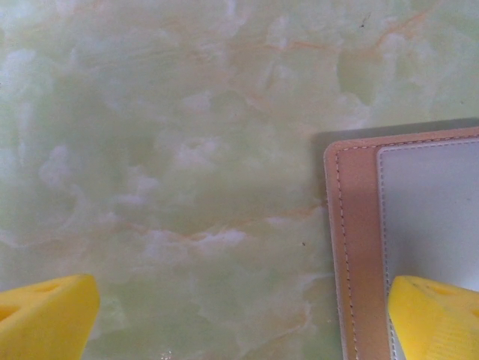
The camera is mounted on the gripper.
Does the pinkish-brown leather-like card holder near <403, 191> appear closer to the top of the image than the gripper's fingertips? yes
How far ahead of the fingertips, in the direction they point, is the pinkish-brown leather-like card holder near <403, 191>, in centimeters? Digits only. 1.9
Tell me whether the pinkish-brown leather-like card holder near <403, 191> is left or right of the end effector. right
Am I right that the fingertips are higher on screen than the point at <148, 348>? yes
